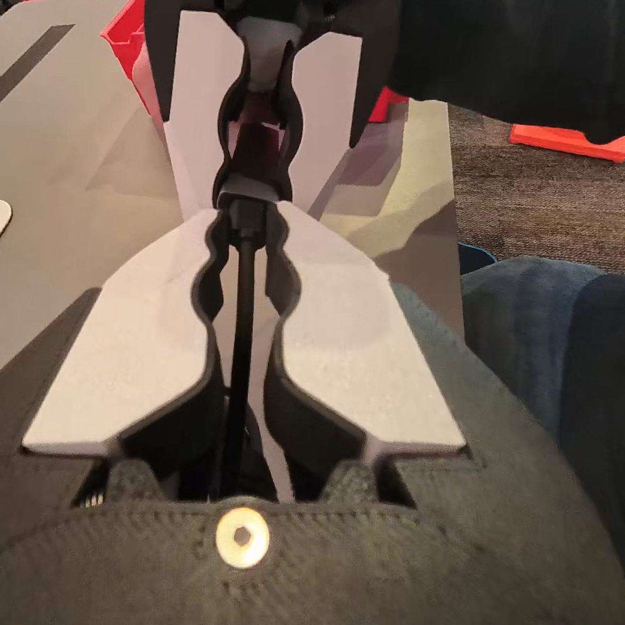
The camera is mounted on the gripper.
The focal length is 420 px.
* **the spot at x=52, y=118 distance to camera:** 0.455m
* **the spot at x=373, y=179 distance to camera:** 0.376m
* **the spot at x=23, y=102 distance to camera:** 0.477m
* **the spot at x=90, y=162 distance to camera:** 0.408m
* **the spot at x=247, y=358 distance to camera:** 0.111m
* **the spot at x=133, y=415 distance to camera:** 0.066m
